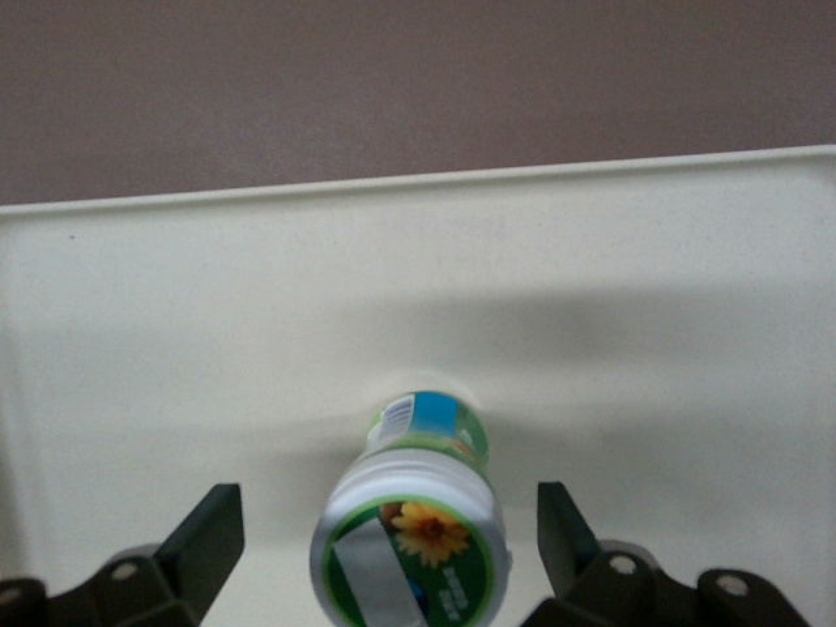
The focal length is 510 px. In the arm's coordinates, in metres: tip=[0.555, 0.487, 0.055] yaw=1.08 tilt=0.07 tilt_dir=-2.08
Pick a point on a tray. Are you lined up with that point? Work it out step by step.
Tray: pixel (628, 314)
Going straight down, the gripper lands at: (392, 487)
Offset right in the image ≈ 0.089 m
Offset up in the image ≈ 0.044 m
Image right, in the arm's axes = (cos(yaw), sin(yaw)) = (cos(1.08), sin(1.08)) = (0.471, 0.882)
Image up, in the arm's axes = (-sin(yaw), cos(yaw)) = (-0.882, 0.471)
Move = offset right · image right + offset up · image up = 0.089 · (0.471, 0.882) + 0.044 · (-0.882, 0.471) = (0.003, 0.099) m
New position = tip + move = (0.555, 0.487) + (0.003, 0.099) = (0.558, 0.586) m
Distance to move = √(0.003² + 0.099²) = 0.099 m
Lined up (within 0.02 m)? 0.099 ≥ 0.02, so no
